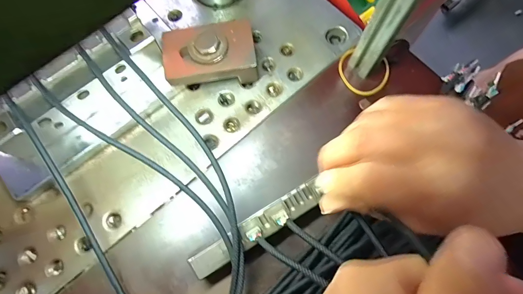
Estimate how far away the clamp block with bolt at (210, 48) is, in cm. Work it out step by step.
Opposite edges: (161, 53), (256, 53)
True size: about 7.9 cm
Apparent size = 256 - 161 = 95 px
Focal length: about 310 px
Distance = focal length * true size / apparent size = 310 * 7.9 / 95 = 25.8 cm
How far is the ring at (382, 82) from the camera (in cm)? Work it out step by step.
Opposite edges: (338, 71), (389, 71)
True size: about 4.6 cm
Apparent size = 389 - 338 = 51 px
Distance = focal length * true size / apparent size = 310 * 4.6 / 51 = 28.0 cm
